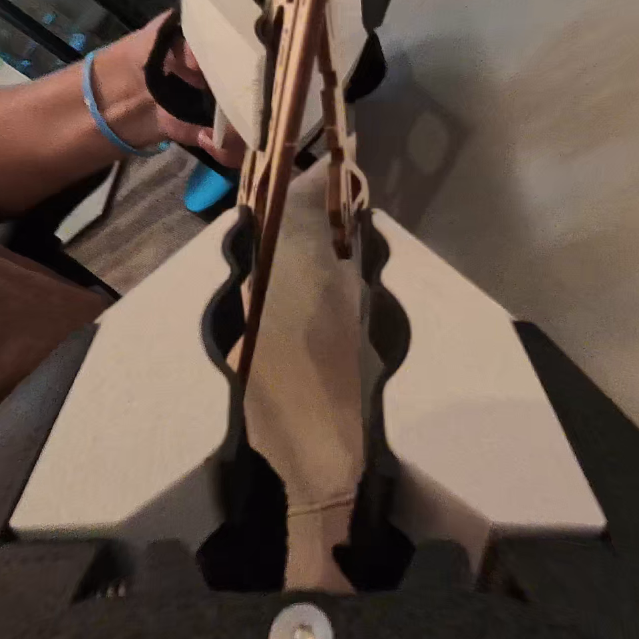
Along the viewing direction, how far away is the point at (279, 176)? 12.2 cm from the camera.
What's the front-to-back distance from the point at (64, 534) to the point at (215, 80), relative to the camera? Roughly 8.6 cm.
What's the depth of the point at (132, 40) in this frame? Approximately 29.3 cm.
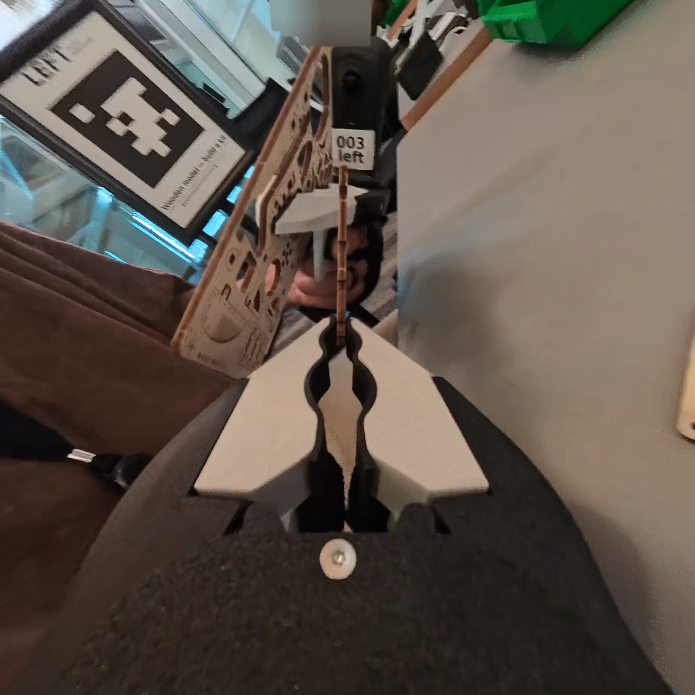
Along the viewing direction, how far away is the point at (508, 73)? 37.4 cm from the camera.
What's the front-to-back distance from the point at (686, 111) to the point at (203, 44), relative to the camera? Roughly 374.3 cm.
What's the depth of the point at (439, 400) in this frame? Approximately 8.7 cm.
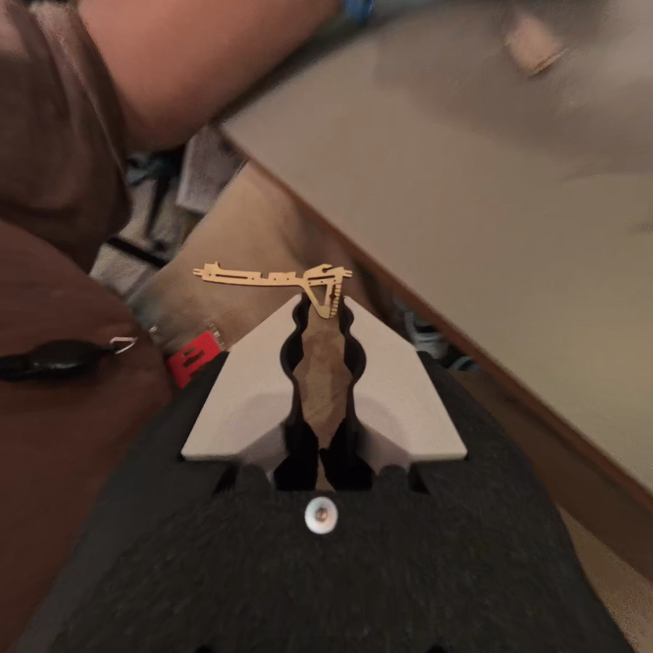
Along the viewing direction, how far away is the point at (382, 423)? 7.1 cm from the camera.
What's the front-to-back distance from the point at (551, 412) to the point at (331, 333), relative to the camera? Roughly 7.2 cm.
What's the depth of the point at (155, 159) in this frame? Approximately 100.8 cm.
